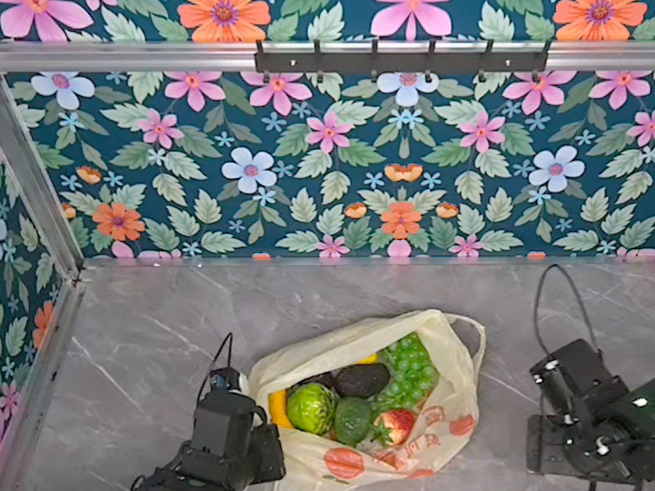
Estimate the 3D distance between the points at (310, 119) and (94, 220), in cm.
44.1
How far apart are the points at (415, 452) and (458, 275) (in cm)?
37.9
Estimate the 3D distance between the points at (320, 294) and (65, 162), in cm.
46.4
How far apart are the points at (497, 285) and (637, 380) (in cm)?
28.3
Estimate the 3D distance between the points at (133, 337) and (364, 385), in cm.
40.4
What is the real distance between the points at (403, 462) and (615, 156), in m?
0.599
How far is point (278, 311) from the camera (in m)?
1.161
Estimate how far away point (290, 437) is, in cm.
94.9
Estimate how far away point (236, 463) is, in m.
0.775
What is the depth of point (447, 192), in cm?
116.1
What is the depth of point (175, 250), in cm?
125.4
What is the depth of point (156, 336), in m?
1.138
